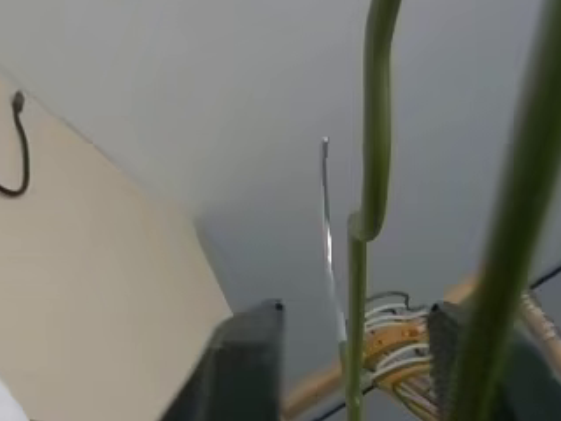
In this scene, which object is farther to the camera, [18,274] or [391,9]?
[18,274]

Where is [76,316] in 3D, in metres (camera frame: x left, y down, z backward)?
(0.146, 0.076, -0.489)

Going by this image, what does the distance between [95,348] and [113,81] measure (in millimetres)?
320

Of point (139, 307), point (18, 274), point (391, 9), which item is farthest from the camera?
point (139, 307)

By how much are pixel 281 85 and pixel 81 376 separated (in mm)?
465

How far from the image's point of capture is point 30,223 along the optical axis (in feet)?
1.697

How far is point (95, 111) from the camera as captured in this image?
72.5 centimetres

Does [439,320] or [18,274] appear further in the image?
[18,274]

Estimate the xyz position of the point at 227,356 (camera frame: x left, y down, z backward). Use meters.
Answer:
(0.006, 0.017, -0.080)

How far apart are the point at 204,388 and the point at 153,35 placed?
0.653 meters

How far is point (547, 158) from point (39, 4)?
2.040 feet

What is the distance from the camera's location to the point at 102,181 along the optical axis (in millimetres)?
730

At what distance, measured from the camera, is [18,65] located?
0.649 meters

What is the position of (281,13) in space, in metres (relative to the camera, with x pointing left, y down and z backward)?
(0.000, -0.202, -0.736)

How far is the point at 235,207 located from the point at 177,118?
7.62 inches

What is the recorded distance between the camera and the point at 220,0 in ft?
2.274

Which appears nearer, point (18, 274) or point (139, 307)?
point (18, 274)

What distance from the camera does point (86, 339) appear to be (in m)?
0.481

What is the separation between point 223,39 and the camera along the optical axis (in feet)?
2.398

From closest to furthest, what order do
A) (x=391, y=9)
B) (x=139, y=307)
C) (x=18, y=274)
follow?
1. (x=391, y=9)
2. (x=18, y=274)
3. (x=139, y=307)

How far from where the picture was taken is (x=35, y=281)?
18.46 inches

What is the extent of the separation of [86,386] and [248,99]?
447 mm

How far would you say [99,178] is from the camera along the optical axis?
72.2 cm
